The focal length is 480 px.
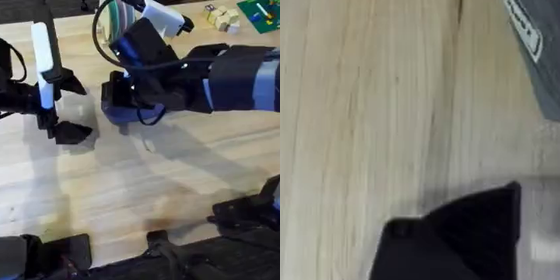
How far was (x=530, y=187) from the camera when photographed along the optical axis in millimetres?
246

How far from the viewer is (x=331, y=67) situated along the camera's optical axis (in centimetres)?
29.9

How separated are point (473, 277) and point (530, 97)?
15.3 centimetres

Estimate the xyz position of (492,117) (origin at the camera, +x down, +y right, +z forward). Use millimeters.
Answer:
(-12, 39, 261)

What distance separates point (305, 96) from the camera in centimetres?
30.1

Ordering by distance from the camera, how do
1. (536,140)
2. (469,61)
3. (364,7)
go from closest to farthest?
1. (536,140)
2. (469,61)
3. (364,7)

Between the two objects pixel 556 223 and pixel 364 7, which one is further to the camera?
pixel 364 7

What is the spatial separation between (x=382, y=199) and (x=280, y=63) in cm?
10.5

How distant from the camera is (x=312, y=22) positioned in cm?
31.0

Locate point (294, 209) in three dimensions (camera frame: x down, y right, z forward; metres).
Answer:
(0.039, -0.068, 0.288)

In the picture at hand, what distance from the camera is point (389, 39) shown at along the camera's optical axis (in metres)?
0.29

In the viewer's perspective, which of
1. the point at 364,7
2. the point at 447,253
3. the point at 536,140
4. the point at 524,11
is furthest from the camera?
the point at 364,7

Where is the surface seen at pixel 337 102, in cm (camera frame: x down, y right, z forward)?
(-2.1, -4.5, 29.3)

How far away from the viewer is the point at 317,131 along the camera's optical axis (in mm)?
293

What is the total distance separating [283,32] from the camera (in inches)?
12.38

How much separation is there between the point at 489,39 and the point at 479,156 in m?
0.07

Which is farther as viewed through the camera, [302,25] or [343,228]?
[302,25]

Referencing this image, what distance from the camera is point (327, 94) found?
29.6 centimetres

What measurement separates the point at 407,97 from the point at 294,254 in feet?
0.35

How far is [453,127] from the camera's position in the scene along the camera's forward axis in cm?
26.7

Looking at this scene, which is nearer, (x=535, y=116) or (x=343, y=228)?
(x=535, y=116)

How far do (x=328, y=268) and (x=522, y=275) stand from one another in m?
0.11

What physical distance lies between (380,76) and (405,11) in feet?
0.13
